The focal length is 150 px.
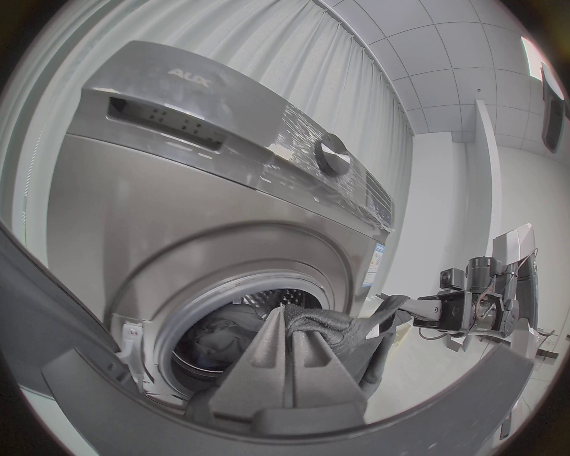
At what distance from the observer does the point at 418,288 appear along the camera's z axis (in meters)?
1.700

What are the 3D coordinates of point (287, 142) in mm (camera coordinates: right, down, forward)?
(4, -92, 154)

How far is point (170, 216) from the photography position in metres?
0.116

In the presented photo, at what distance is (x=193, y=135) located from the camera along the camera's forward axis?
113 mm

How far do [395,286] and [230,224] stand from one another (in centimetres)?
271.6

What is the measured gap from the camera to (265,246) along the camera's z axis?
18.4 cm

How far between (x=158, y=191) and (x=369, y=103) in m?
1.833

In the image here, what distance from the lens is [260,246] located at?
0.592 ft

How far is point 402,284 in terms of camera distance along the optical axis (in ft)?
6.255

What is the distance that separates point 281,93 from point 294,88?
0.372ft

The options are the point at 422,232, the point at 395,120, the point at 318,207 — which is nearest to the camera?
the point at 318,207

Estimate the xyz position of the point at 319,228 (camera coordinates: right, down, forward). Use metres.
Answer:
(0.048, 0.002, 0.210)

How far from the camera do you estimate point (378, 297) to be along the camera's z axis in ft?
6.824

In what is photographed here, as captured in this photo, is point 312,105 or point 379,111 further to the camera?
point 379,111

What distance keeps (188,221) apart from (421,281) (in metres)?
2.703

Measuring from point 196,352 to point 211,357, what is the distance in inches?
1.46

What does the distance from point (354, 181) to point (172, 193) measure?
24.7cm

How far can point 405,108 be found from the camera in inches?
63.73

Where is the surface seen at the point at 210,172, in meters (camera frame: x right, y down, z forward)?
(-0.066, -0.049, 0.126)

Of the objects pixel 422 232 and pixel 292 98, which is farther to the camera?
pixel 422 232

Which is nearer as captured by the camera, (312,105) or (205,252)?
(205,252)

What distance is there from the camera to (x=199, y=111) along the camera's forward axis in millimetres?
101

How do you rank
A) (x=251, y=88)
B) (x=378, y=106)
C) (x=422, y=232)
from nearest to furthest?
(x=251, y=88) → (x=378, y=106) → (x=422, y=232)
